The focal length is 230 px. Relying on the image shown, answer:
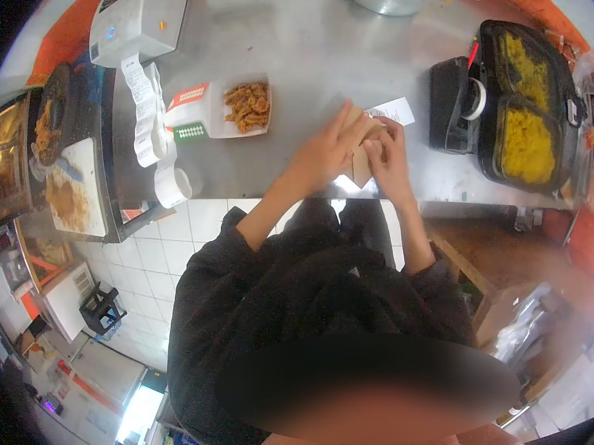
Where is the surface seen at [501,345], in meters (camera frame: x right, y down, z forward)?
(0.952, 0.612, 0.635)

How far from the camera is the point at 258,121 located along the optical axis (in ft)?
1.27

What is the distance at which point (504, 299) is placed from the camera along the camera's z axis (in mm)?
578

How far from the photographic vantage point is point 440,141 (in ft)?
1.18

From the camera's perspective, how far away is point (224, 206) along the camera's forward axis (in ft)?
4.57

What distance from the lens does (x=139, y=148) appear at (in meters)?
0.39

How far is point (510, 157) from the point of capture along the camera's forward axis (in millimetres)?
333

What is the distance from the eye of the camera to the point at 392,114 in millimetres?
379

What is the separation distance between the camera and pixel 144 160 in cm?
40.2

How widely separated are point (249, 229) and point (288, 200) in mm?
75

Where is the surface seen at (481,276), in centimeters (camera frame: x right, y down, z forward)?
(73.3, 22.5, 68.2)

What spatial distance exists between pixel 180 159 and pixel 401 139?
470 mm

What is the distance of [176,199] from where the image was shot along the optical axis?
43.3cm

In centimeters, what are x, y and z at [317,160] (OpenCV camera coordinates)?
(3.1, -9.4, 33.5)
